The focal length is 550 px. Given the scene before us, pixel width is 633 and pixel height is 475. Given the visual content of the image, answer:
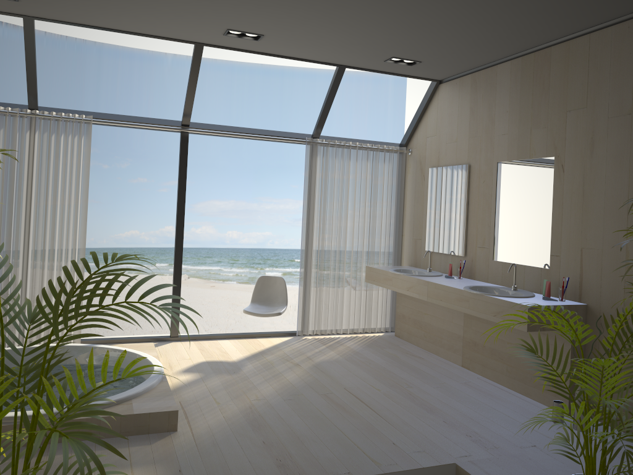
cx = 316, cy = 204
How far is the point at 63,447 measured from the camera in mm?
1396

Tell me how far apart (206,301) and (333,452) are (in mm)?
13034

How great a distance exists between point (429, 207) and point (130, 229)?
11.2 m

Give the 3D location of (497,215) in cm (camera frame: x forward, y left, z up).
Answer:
(479, -158, -10)

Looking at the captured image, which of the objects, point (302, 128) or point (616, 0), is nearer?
point (616, 0)

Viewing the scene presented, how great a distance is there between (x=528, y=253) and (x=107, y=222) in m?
12.6

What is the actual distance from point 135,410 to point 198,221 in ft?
41.3

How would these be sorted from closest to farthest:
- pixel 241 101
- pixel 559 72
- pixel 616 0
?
pixel 616 0 < pixel 559 72 < pixel 241 101

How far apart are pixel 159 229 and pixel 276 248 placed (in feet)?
11.0

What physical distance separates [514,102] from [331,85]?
1.77m

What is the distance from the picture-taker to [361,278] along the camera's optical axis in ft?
19.6

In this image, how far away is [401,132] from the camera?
16291 mm

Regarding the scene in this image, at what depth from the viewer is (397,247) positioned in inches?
242

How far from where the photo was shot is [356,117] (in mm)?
16251

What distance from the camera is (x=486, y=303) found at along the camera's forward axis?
4066mm

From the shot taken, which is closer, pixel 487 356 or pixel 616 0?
pixel 616 0

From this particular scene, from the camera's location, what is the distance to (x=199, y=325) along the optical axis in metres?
15.6

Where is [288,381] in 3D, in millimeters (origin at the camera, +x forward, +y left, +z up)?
(4265, 219, -1381)

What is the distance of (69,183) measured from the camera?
4.93 meters

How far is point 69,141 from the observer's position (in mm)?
4911

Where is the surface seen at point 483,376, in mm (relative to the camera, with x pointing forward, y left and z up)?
(4653, -1417, -1459)

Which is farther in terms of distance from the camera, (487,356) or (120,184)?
(120,184)

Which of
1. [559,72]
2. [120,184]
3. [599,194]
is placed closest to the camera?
[599,194]
